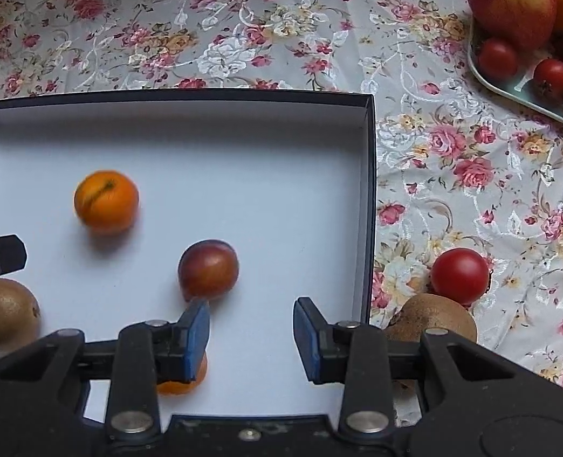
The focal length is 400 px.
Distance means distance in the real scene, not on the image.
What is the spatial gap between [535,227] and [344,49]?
0.623ft

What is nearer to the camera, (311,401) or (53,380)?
(53,380)

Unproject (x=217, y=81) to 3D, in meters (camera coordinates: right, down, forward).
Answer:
(-0.047, -0.110, 0.284)

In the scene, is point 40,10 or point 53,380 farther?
point 40,10

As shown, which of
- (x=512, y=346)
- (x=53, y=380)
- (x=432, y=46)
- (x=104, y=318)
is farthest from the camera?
(x=432, y=46)

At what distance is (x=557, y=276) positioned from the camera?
22.6 cm

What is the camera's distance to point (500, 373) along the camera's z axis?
7.1 centimetres

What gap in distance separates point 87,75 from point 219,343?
24.7 centimetres

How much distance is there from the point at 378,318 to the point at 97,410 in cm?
18.8

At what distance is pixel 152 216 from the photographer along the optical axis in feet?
0.837

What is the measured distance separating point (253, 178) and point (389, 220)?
0.295ft

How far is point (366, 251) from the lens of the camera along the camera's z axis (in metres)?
0.206

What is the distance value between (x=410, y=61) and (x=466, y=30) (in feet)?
0.227

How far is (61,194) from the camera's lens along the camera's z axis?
0.265m

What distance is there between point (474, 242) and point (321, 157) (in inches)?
4.51

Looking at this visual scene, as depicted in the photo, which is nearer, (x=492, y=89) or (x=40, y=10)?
(x=492, y=89)

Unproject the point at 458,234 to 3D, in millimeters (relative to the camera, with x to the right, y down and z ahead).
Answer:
(114, 5, 241)

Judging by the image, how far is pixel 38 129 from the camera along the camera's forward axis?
10.99 inches

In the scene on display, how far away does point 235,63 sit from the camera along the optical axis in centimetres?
28.7

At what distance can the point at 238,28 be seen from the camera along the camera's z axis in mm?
298

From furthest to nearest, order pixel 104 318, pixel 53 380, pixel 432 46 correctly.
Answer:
pixel 432 46 → pixel 104 318 → pixel 53 380

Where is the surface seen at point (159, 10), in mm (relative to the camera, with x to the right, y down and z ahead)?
(-108, -198, 316)

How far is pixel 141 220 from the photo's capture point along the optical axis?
25.5 centimetres
